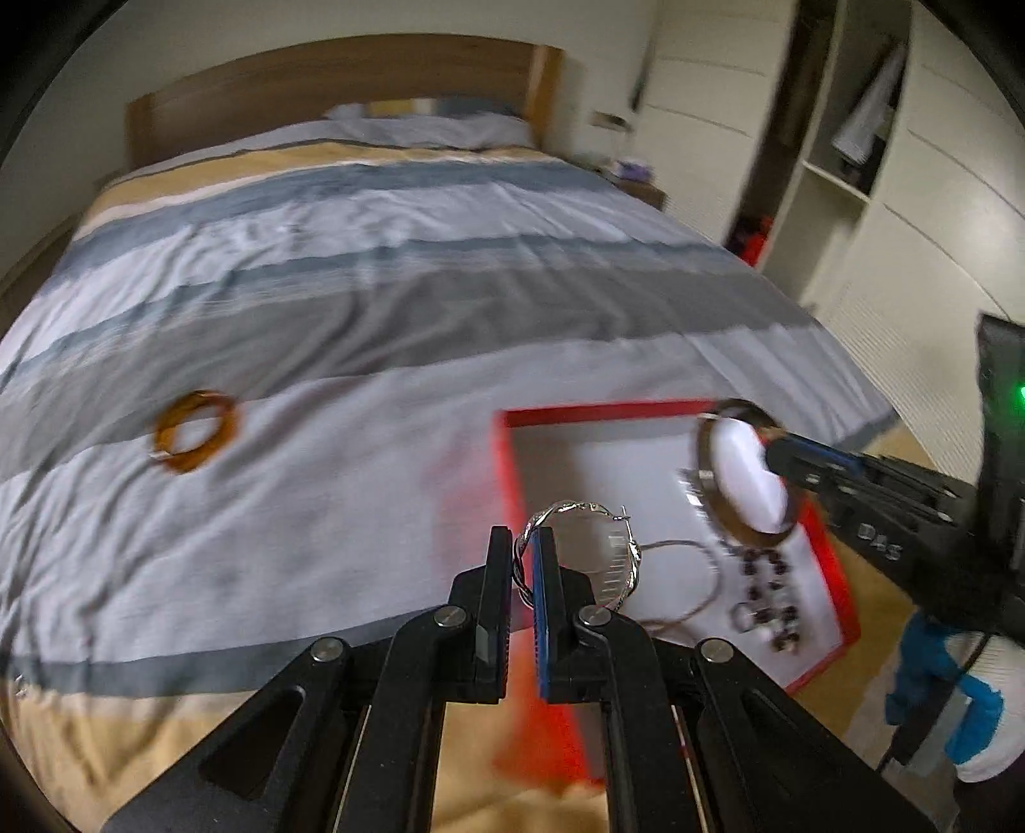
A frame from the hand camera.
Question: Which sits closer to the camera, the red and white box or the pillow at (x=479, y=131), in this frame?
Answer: The red and white box.

